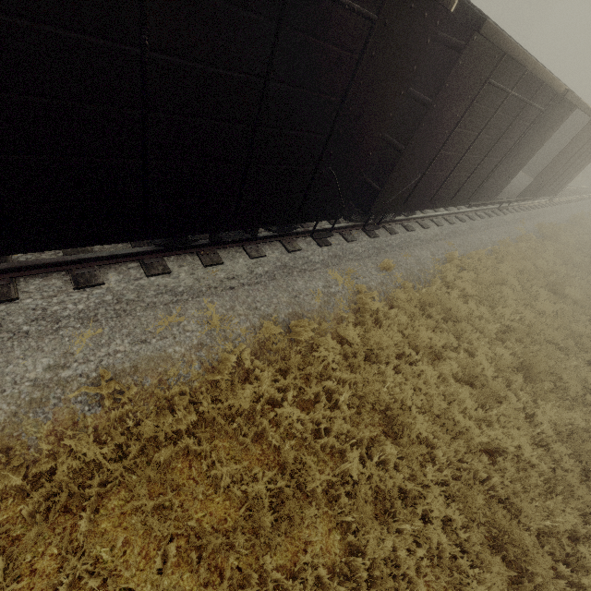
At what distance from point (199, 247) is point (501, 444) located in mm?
6897

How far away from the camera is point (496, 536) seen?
4520mm

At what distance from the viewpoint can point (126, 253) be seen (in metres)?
5.04

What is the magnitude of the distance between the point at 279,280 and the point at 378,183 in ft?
10.2

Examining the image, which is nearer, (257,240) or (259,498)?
(259,498)

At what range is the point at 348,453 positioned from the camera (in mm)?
4766

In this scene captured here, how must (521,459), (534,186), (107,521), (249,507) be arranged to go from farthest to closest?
1. (534,186)
2. (521,459)
3. (249,507)
4. (107,521)

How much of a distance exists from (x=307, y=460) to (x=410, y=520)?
192cm

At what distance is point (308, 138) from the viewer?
439 centimetres

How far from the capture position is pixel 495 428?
5801 millimetres

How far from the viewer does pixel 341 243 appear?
8055 millimetres

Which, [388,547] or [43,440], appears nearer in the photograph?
[43,440]

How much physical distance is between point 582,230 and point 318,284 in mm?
25069

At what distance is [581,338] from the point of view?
9.59 metres

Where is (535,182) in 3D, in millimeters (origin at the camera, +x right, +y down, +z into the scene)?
(10631, -5018, 13109)

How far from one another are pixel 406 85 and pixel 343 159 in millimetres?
1425

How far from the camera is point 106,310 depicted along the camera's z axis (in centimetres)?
456

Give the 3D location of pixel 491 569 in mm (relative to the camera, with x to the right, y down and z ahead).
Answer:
(2713, 3786, 4086)

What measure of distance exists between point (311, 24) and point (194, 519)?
5735 mm

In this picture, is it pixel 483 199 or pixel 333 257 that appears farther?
pixel 483 199

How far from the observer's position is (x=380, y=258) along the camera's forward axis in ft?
28.1

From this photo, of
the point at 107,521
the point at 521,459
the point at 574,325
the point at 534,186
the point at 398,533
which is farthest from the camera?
the point at 534,186

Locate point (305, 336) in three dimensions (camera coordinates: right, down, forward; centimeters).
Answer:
(18, 78, 561)
